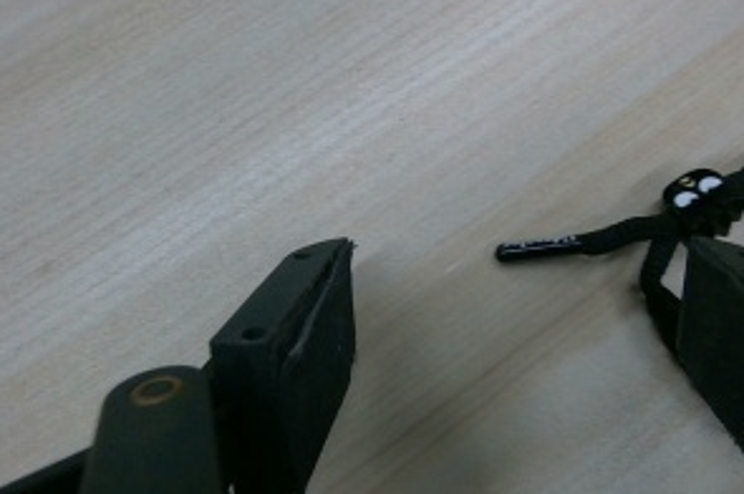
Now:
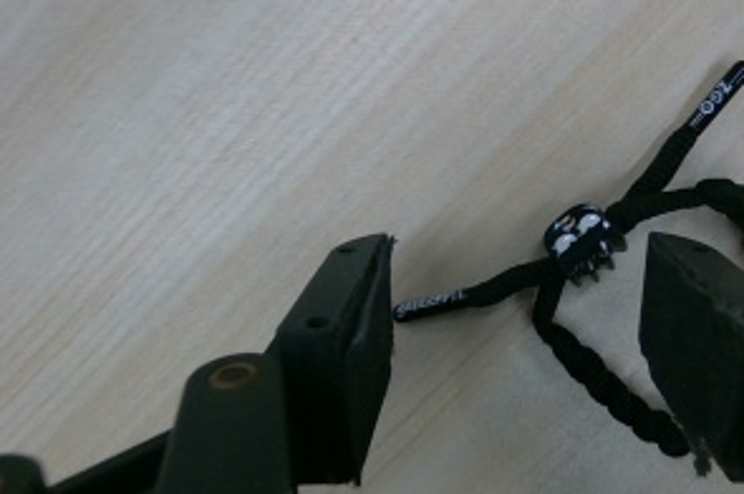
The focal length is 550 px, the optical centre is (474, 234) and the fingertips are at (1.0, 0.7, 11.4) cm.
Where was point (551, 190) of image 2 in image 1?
[665, 159]
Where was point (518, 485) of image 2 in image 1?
[594, 472]
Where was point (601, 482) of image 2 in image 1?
[682, 483]
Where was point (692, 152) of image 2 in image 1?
out of view
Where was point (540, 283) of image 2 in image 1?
[654, 238]
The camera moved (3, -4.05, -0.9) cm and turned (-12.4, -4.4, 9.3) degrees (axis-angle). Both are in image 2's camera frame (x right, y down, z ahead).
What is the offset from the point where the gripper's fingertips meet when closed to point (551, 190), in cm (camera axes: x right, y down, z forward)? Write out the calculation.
Match in image 1: (665, 159)
Lens distortion: small
Without the rotation = (665, 159) rotated by (12.4, 4.4, -9.3) degrees = (701, -9)
Parallax in y = -9 - 190 = -199 px
Pixels from centre = -9 - 234 = -243 px
Depth = (focal length × move down - pixels from centre × move ahead) / parallax = (550 × (-4.05) - (-243) × (-0.9)) / (-199) = (-2227.5 - 218.7) / (-199) = -2446.2 / (-199) = 12.3 cm
Right of the camera = (x - centre x) × depth / focal length = (551 - 474) × 12.3 / 550 = 1.7 cm
Down from the camera = (y - centre y) × depth / focal length = (190 - 234) × 12.3 / 550 = -1.0 cm
From the fingertips = (right, down, depth) - fingertips = (1.7, -1.0, 12.3) - (1.0, 0.7, 11.4) = (0.7, -1.7, 0.9) cm
Between the fingers? maybe
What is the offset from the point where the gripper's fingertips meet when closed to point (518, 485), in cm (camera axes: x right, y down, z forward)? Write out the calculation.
Match in image 1: (594, 472)
Lens distortion: small
Without the rotation = (594, 472) rotated by (12.4, 4.4, -9.3) degrees = (656, 321)
Parallax in y = 321 - 485 = -164 px
Pixels from centre = 321 - 234 = 87 px
Depth = (focal length × move down - pixels from centre × move ahead) / parallax = (550 × (-4.05) - 87 × (-0.9)) / (-164) = (-2227.5 - (-78.3)) / (-164) = -2149.2 / (-164) = 13.1 cm
Right of the camera = (x - centre x) × depth / focal length = (518 - 474) × 13.1 / 550 = 1.0 cm
Down from the camera = (y - centre y) × depth / focal length = (485 - 234) × 13.1 / 550 = 6.0 cm
From the fingertips = (right, down, depth) - fingertips = (1.0, 6.0, 13.1) - (1.0, 0.7, 11.4) = (0.0, 5.3, 1.7) cm
Between the fingers? no
